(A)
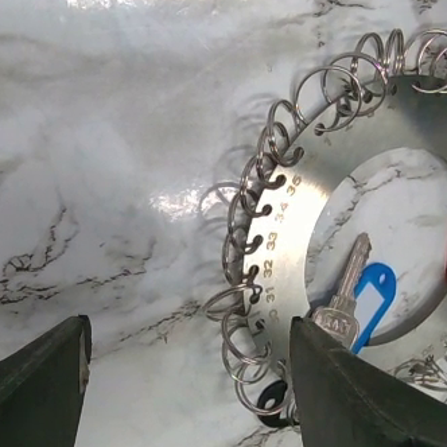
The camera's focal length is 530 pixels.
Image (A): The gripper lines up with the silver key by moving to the right.
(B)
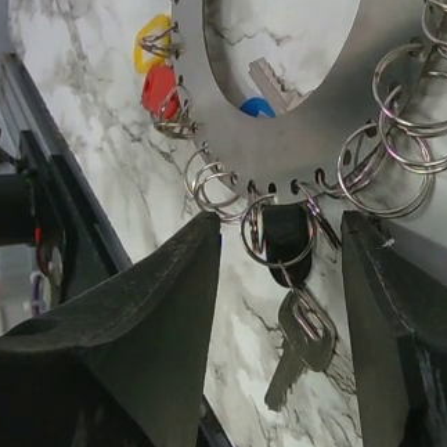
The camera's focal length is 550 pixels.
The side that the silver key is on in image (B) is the right.
